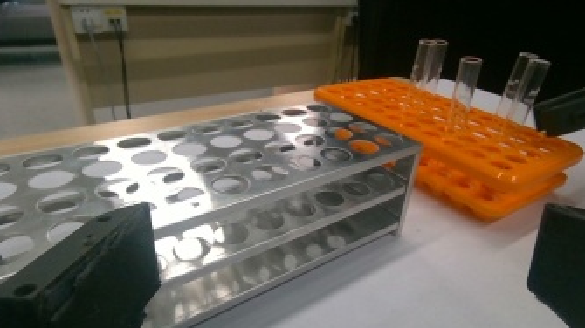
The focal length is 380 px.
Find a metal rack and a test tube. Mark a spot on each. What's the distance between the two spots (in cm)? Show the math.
Metal rack: pixel (275, 187), depth: about 18.9 cm
Test tube: pixel (536, 68), depth: about 30.9 cm
Gap in the image plane: about 23.2 cm
Depth gap = 30.9 - 18.9 = 12.0 cm
Distance = sqrt(gap in the image plane^2 + depth gap^2) = sqrt(23.2^2 + 12.0^2) = 26.1 cm
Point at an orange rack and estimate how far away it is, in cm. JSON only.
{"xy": [493, 163], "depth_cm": 29.5}
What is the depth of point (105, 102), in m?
1.450
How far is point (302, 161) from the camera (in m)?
0.215
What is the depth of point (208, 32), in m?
1.523
